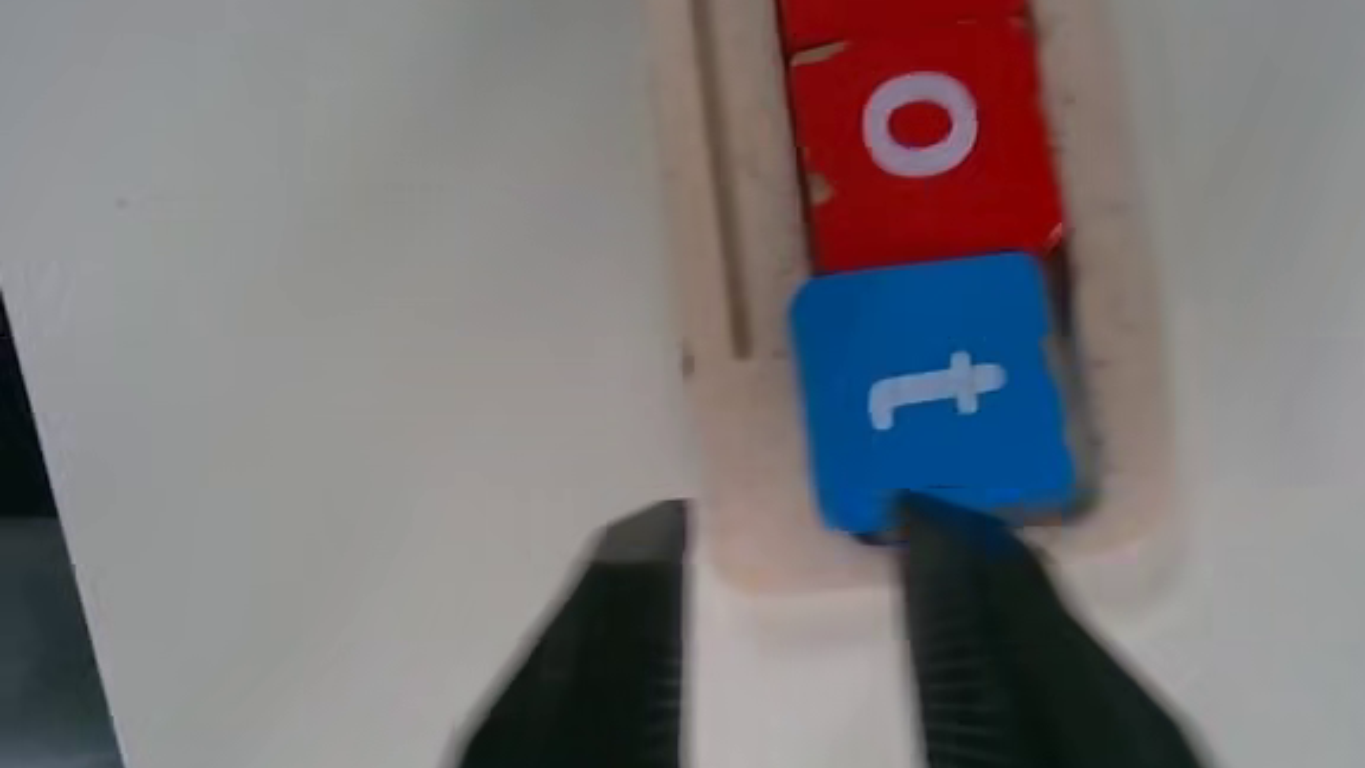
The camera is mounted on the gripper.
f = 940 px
With y growing downward, would a filter keeping objects whose y is greater than the y of the blue block located at 930,389 keep the red block located at 918,129? -> no
Swinging the camera left or right would put the blue block located at 930,389 closer to the centre of view. Which is it? -> right
Pushing the red block located at 918,129 from its right side in the image, would it travel toward the middle or the edge of the photo? -> the middle
To set a sponge in the same half of the image as the red block located at 918,129, should the robot put it in the right or left half? -> right
